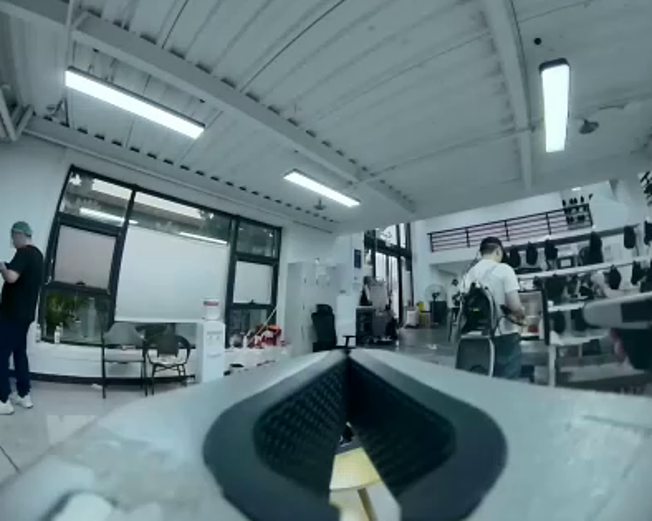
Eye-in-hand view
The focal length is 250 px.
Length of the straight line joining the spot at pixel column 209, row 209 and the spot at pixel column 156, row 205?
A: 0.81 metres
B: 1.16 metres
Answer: A
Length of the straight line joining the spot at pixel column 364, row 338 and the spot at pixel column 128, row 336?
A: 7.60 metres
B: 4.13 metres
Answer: B
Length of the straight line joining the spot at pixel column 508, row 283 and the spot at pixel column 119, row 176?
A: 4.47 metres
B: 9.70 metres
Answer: A
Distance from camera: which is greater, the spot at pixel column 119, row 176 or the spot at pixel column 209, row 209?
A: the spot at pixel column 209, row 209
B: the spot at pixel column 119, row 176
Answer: A
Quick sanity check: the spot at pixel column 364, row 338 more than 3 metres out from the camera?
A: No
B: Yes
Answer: B
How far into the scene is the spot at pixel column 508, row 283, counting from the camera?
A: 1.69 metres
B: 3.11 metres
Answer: A
